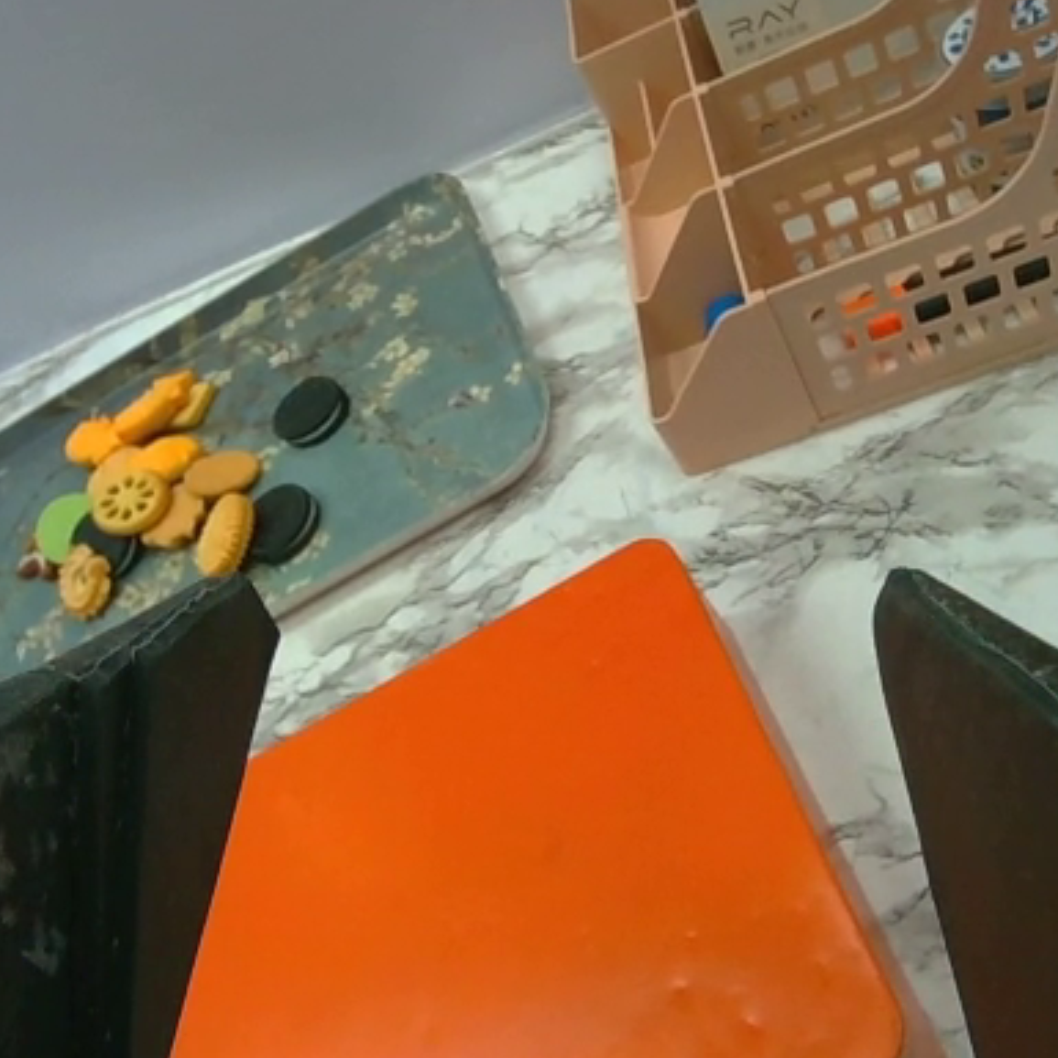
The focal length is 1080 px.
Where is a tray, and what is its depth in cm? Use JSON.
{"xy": [388, 306], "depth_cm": 69.0}
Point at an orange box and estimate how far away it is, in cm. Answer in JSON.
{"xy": [529, 878], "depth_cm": 35.0}
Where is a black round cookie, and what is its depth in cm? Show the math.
Location: (314, 408)
Edge pixels: (285, 438), (338, 385)
Size in pixels = sqrt((338 - 285)^2 + (438 - 385)^2) = 75 px
Actual size ≈ 4.3 cm
Depth = focal length * actual size / size in pixels = 1080 * 4.3 / 75 = 61.9 cm
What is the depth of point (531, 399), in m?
0.58
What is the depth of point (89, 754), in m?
0.10
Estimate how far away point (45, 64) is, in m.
0.69
